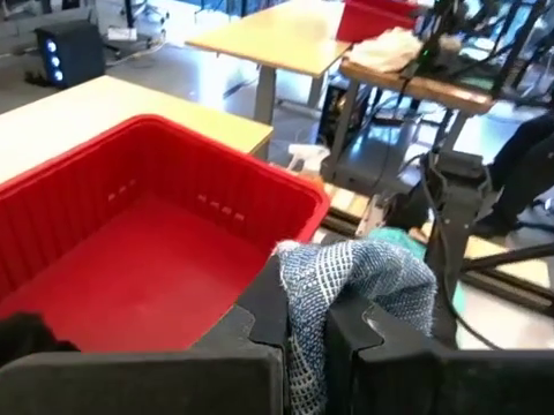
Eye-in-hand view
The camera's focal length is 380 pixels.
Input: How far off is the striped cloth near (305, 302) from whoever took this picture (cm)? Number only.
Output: 7.8
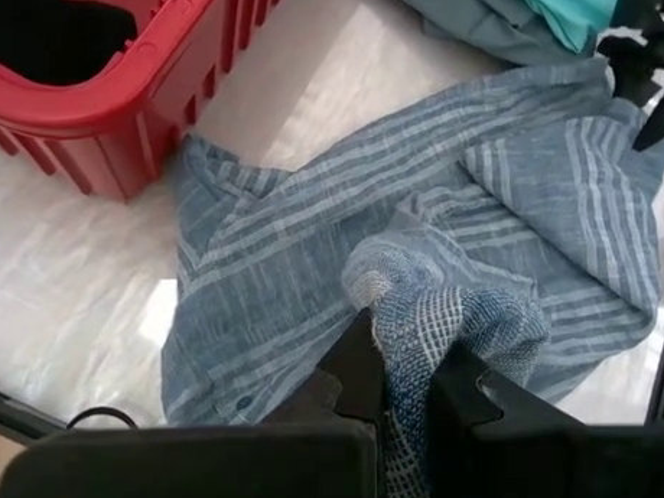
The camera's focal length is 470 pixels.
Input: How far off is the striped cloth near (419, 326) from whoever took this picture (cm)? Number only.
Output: 8.6
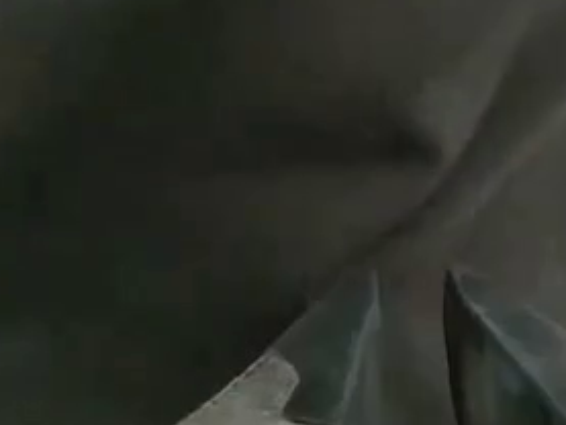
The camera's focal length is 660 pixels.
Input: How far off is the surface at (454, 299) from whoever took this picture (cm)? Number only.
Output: 9.4
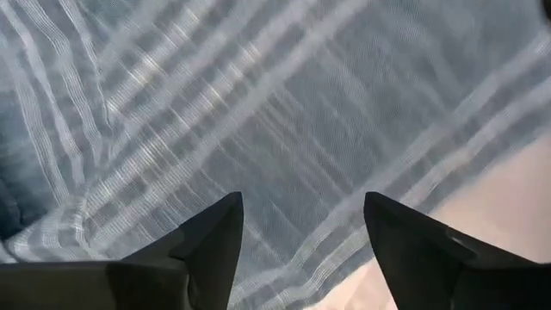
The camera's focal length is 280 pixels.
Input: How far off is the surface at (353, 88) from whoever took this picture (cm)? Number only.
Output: 14.1
